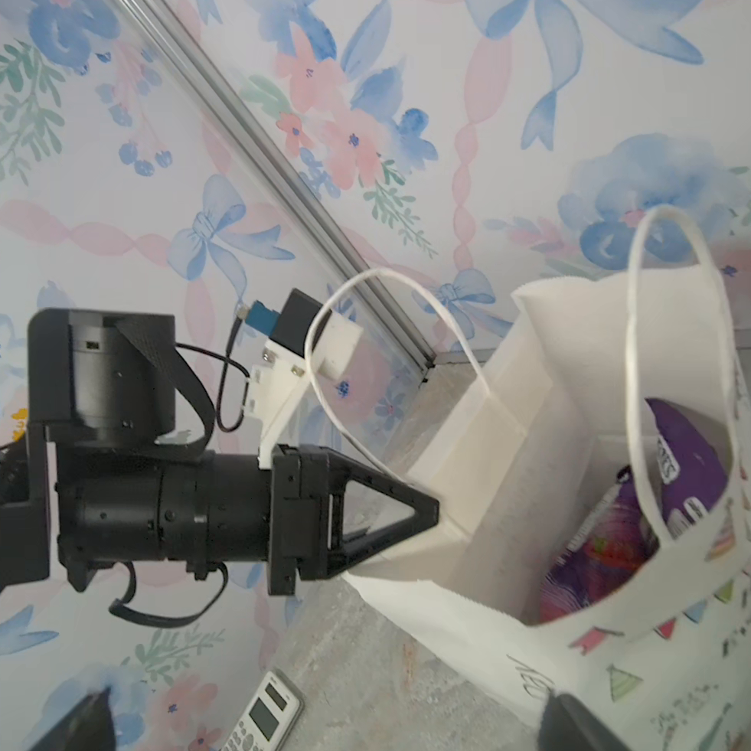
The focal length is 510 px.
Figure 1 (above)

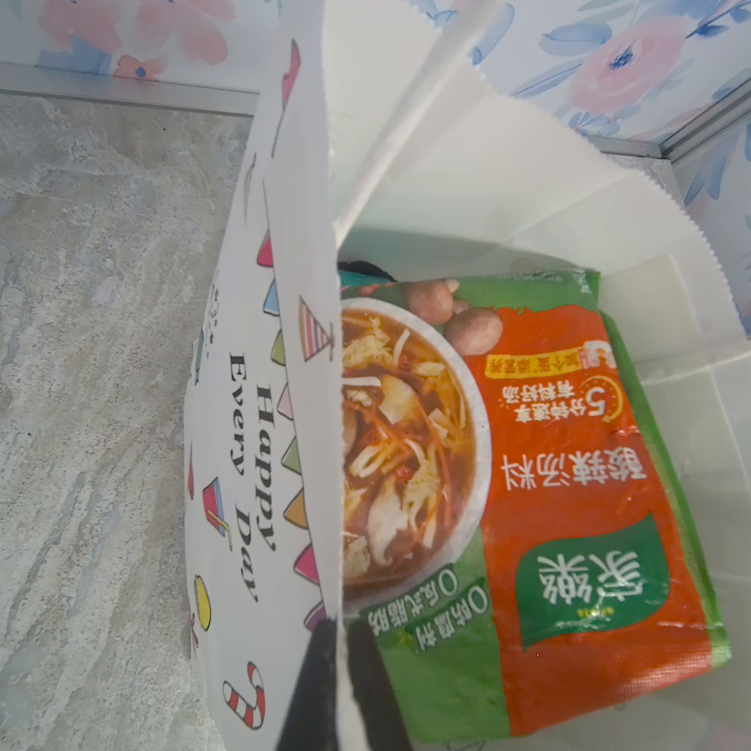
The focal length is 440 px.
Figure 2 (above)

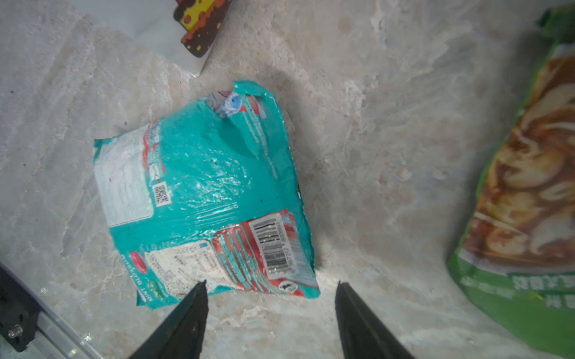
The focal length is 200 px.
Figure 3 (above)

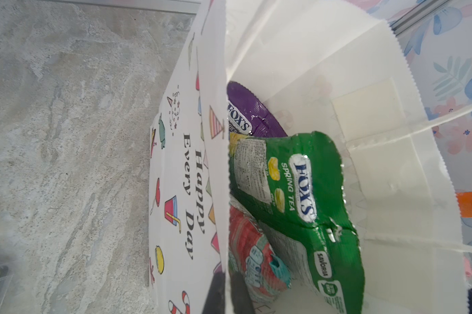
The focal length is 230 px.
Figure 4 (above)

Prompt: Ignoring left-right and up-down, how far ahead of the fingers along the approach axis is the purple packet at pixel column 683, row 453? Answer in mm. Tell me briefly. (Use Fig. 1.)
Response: Around 227 mm to go.

